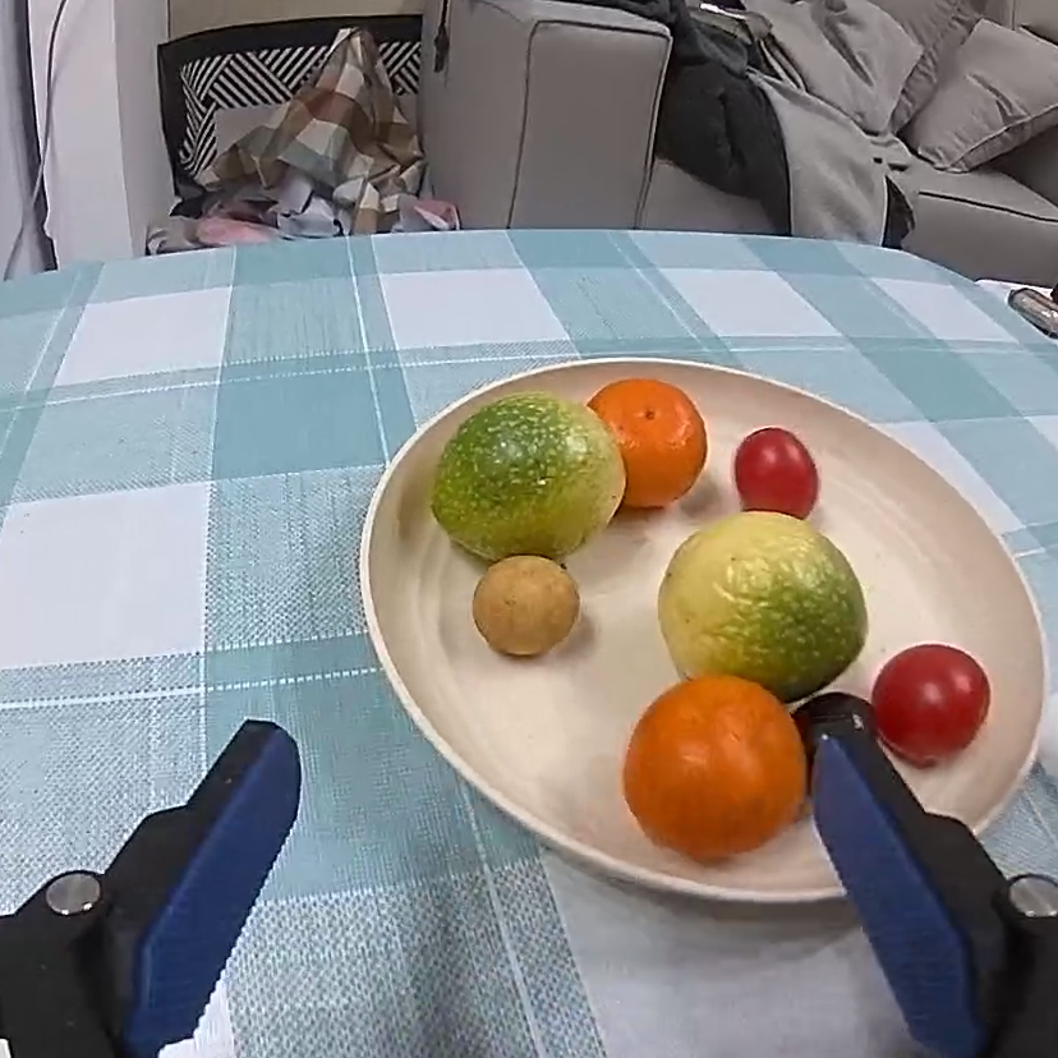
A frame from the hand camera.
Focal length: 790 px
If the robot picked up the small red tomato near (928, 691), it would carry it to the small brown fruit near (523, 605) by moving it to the left in the frame.
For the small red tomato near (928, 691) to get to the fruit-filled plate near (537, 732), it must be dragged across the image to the left.
